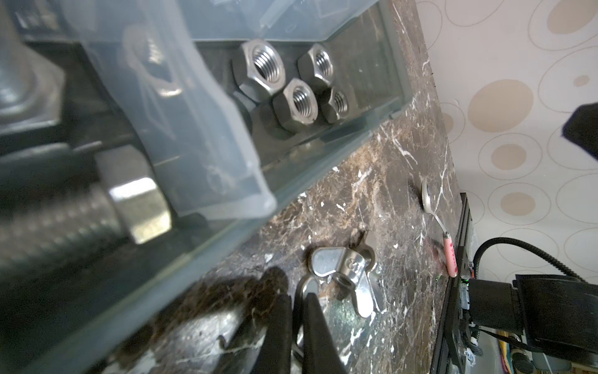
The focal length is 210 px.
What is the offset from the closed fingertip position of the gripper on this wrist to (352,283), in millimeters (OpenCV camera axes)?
(34, 3, 31)

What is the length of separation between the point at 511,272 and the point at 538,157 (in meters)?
0.297

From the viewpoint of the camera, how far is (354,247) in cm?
16.0

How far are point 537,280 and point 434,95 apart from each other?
1.113 ft

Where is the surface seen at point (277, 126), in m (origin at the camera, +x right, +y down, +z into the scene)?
(-0.011, -0.031, 0.118)

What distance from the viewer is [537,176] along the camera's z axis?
46.7cm

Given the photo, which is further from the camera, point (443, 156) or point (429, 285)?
point (443, 156)

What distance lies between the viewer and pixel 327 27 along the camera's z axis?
136 mm

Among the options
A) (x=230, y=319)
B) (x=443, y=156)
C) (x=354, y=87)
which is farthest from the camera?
(x=443, y=156)

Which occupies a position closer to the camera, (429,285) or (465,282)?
(429,285)

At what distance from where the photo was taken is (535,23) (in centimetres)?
39.8

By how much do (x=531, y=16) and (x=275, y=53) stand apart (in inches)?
23.37

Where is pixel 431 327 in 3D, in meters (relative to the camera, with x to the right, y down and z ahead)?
(0.163, 0.159, 0.252)

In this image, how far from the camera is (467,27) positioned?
455 mm

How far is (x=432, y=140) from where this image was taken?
37.7 centimetres

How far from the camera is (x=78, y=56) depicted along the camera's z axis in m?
0.061

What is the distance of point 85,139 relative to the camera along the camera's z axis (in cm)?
6.0

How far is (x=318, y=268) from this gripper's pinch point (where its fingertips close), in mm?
30

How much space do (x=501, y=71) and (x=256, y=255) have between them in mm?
628

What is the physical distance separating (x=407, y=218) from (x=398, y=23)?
11.12 inches

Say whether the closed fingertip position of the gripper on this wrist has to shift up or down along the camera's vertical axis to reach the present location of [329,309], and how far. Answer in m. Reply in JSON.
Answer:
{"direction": "down", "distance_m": 0.021}

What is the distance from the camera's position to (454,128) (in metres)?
0.529

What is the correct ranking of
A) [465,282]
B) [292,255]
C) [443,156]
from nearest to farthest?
[292,255] → [465,282] → [443,156]

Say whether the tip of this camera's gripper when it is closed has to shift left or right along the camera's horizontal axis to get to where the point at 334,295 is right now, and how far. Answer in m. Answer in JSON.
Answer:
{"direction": "right", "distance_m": 0.025}

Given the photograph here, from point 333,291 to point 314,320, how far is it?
67 mm

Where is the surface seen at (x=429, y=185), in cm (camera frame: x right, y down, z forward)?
(20.4, -0.1, 32.3)

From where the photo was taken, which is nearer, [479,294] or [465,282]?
[479,294]
